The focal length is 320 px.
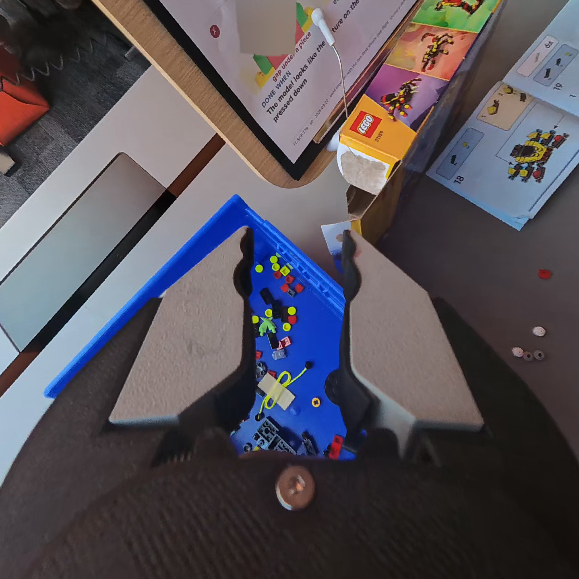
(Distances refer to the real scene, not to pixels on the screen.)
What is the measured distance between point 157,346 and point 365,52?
0.29 metres

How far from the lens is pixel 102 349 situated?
80mm

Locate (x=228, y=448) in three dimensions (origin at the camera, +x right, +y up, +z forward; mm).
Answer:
(-11, -28, 61)

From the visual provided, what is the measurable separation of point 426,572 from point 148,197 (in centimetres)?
42.2

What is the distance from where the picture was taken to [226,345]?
81mm

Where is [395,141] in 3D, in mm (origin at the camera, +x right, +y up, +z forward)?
(65, 92, 189)

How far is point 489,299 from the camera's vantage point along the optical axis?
0.29 m

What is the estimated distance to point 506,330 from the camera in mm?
285

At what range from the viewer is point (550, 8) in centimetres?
31.5

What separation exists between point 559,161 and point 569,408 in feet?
0.70

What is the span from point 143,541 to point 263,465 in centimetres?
1.8

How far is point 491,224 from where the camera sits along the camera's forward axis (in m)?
0.30

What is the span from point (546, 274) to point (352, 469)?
319 millimetres

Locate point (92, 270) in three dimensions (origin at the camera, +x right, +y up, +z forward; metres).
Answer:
(-0.234, 0.025, 0.393)

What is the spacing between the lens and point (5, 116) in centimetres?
133.2

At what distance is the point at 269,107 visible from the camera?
0.23 metres

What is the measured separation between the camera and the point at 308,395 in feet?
1.02

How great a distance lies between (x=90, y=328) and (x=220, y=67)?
1.032 ft
